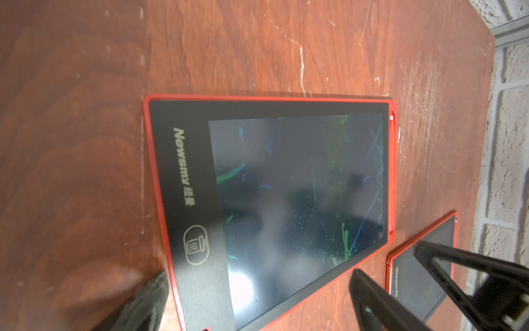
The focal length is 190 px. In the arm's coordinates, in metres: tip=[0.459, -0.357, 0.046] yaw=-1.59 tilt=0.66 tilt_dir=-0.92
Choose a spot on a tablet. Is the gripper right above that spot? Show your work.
Tablet: pixel (274, 173)
Going straight down, the gripper lands at: (242, 255)
Error right in the picture ≈ 0.023 m
Error up in the picture ≈ 0.046 m
Picture right, in the arm's axes = (cos(yaw), sin(yaw)) = (cos(-1.59), sin(-1.59)) = (-0.019, -1.000)
Picture up, in the arm's axes = (-sin(yaw), cos(yaw)) = (1.000, -0.019)
Move = error right × picture right + error up × picture up = 0.023 × (-0.019, -1.000) + 0.046 × (1.000, -0.019) = (0.046, -0.024) m
New position = tip + move = (0.459, -0.357) + (0.046, -0.024) = (0.505, -0.381) m
Length of the move = √(0.046² + (-0.024)²) = 0.052 m
Lined up (within 0.02 m)? 0.052 ≥ 0.02, so no
